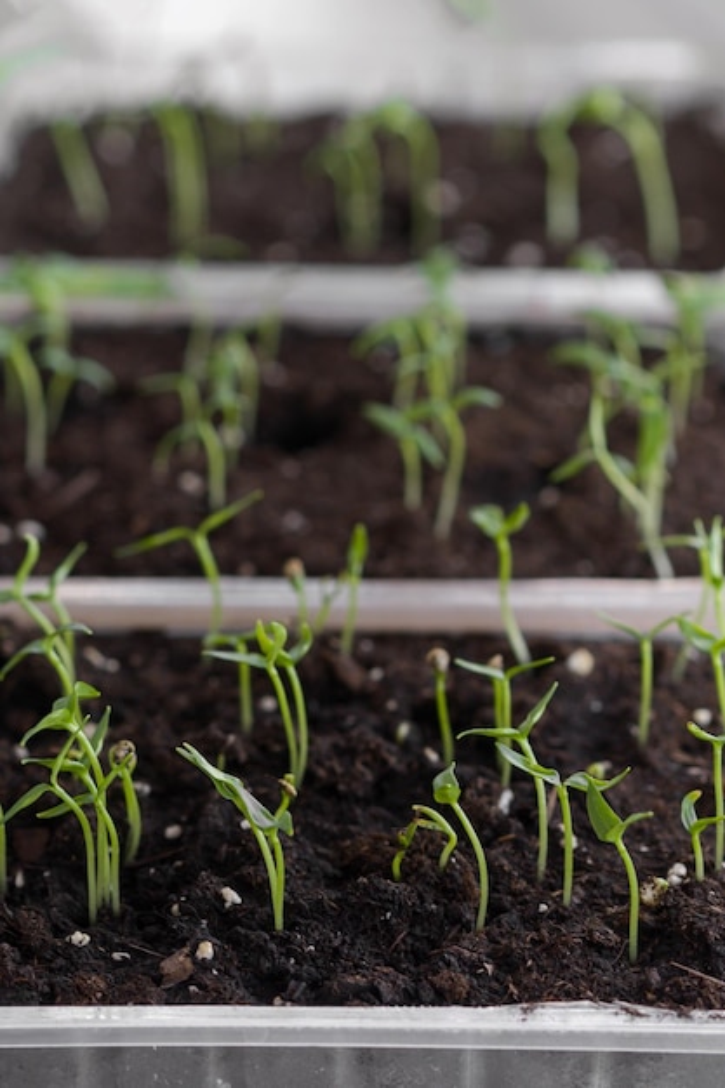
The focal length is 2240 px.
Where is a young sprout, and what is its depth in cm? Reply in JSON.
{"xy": [89, 795], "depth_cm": 45.4}
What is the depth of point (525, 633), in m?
0.551
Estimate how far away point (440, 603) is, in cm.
55.3
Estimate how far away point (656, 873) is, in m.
0.477
